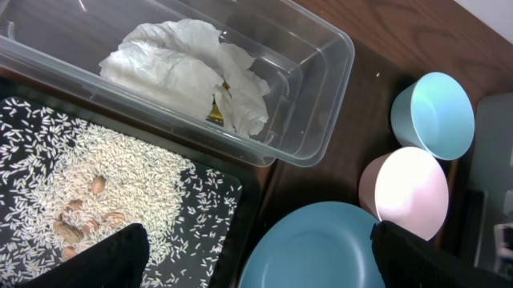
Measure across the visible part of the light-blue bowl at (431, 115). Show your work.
Physical span ≈ 11.2 cm
Edges: (395, 100), (474, 127)
Span in the image = √((474 - 395)² + (127 - 100)²) = 83 px
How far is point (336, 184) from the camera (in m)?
0.340
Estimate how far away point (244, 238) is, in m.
0.294
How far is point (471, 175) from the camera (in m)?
0.409
